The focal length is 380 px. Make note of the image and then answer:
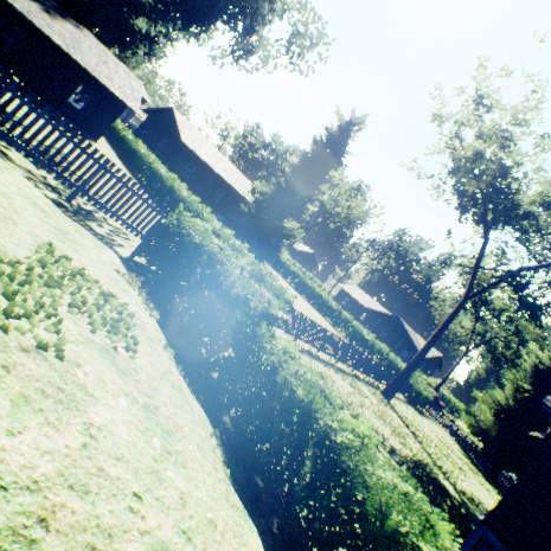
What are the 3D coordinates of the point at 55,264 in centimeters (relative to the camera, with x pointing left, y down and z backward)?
(251, -14, -424)

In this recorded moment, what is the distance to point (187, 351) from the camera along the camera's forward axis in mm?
8131

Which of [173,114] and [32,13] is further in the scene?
[173,114]

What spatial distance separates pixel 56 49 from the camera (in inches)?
876

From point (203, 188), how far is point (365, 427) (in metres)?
37.1

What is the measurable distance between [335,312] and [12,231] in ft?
133

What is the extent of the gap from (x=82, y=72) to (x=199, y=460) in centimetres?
2768

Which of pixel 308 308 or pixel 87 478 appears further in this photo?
pixel 308 308

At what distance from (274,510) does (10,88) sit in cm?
926

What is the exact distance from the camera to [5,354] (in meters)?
2.45

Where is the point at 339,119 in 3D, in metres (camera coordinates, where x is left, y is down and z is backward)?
(-7.22, -17.88, -41.69)

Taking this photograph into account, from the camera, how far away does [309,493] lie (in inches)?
220

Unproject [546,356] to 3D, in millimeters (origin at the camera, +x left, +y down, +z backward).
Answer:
(-22819, 6584, -33612)

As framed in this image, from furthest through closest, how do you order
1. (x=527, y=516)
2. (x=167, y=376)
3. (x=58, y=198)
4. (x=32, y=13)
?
(x=32, y=13), (x=527, y=516), (x=58, y=198), (x=167, y=376)

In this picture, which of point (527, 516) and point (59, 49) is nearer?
point (527, 516)

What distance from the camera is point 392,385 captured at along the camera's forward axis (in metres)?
25.4

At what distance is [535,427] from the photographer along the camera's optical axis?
101ft

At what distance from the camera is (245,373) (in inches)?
278

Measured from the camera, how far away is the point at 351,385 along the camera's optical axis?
66.2ft

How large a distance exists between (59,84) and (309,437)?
27.1 m

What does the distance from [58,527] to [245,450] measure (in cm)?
490

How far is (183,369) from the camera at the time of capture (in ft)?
23.8

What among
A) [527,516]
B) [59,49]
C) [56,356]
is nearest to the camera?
[56,356]
